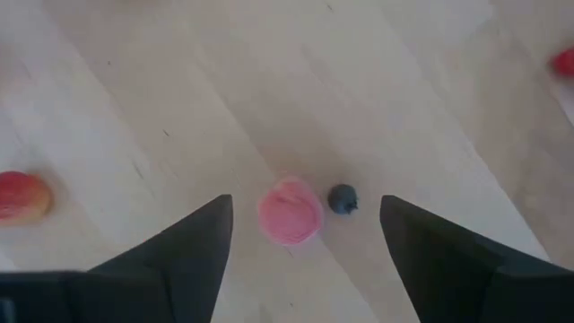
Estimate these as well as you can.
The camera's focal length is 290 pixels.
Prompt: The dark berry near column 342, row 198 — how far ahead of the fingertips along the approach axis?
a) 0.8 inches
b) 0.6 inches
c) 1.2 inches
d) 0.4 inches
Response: c) 1.2 inches

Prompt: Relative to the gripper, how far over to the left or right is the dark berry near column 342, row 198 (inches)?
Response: Right 0.7 inches

